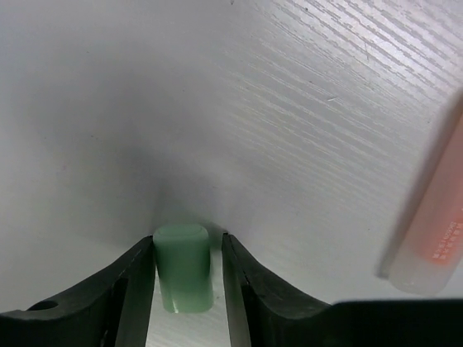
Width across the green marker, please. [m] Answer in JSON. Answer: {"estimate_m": 0.022}
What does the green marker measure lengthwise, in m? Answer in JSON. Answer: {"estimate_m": 0.038}
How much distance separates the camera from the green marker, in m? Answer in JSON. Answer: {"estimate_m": 0.132}
